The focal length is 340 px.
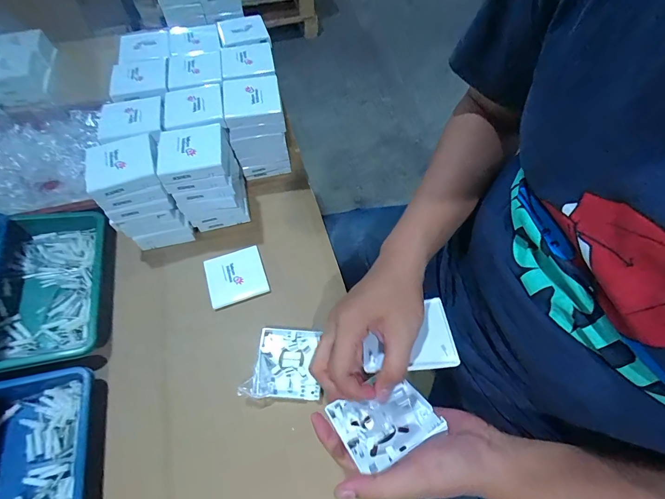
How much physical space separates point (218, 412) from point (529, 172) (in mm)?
487

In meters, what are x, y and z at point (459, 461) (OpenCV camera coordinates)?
(0.099, 0.165, 0.264)

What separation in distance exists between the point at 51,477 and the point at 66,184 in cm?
44.0

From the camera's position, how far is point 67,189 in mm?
575

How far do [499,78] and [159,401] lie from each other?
0.575 m

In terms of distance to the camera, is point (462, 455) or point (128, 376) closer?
point (462, 455)

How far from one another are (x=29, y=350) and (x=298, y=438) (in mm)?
369

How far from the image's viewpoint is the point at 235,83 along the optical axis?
1.713 feet

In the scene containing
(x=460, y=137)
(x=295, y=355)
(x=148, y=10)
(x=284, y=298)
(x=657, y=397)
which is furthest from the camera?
(x=148, y=10)

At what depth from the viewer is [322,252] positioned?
0.557 m

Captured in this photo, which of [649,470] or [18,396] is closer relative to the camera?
[649,470]

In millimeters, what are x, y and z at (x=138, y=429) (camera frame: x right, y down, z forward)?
(-253, 235, 441)

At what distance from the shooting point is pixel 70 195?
57.1 centimetres

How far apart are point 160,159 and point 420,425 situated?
1.419ft

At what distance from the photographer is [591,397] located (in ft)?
0.954

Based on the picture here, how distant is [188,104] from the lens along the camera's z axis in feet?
1.631

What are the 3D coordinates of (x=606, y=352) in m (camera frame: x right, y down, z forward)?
(0.209, 0.079, 0.258)

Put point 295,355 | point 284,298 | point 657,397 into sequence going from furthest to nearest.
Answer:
point 284,298
point 295,355
point 657,397

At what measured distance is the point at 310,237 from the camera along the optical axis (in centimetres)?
56.1

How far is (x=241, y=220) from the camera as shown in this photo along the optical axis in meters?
0.568

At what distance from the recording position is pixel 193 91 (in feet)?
1.671

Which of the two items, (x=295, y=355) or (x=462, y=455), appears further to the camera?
(x=295, y=355)

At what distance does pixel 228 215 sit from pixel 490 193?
15.03 inches
